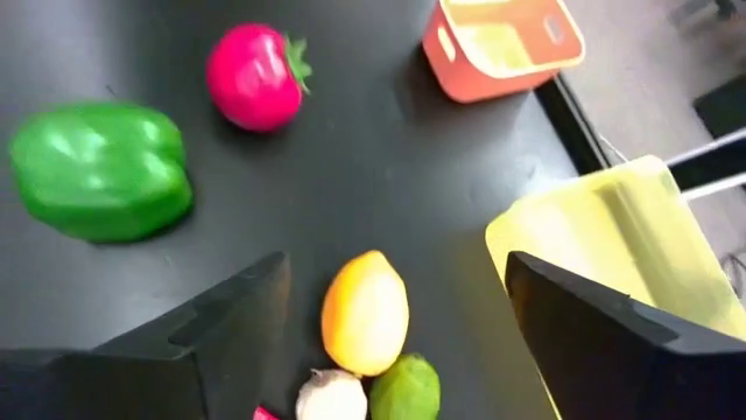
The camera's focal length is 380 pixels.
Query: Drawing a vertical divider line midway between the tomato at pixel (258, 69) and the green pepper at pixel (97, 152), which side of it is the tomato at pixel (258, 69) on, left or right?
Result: Right
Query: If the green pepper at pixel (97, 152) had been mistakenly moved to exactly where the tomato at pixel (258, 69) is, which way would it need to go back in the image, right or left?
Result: Left
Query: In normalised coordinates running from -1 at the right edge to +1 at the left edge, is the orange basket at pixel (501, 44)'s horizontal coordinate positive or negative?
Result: Negative
